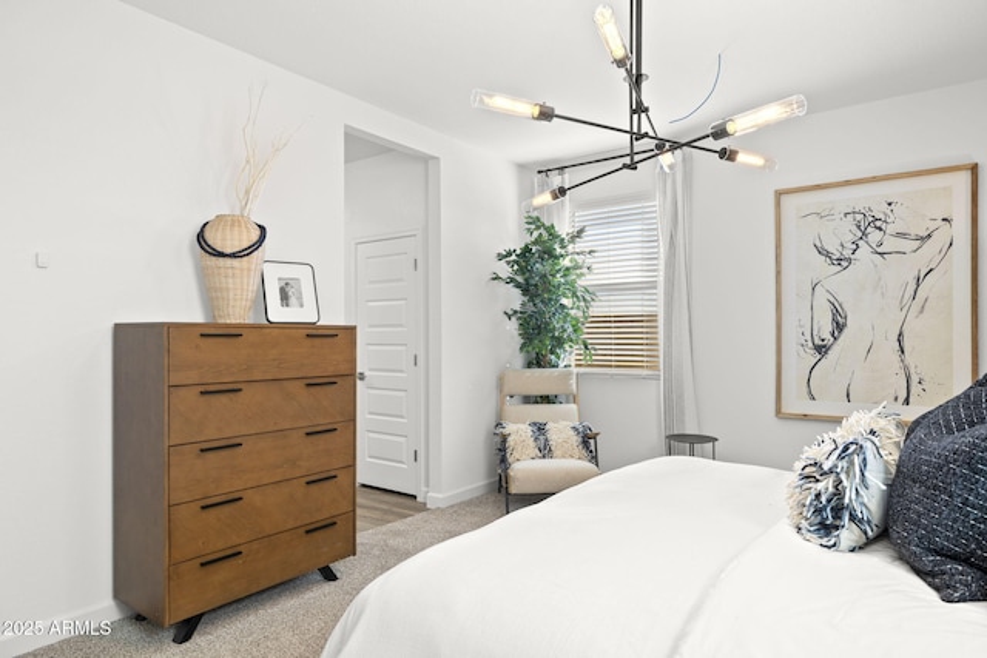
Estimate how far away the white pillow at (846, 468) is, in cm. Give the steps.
Edge pixels: (884, 402), (850, 551)
Actual span ≈ 37.1 cm
Span in pixels = √((884 - 850)² + (551 - 402)²) = 153 px
Focal length ≈ 620 px
Depth = focal length × actual span / span in pixels = 620 × 37.1 / 153 = 150.3 cm
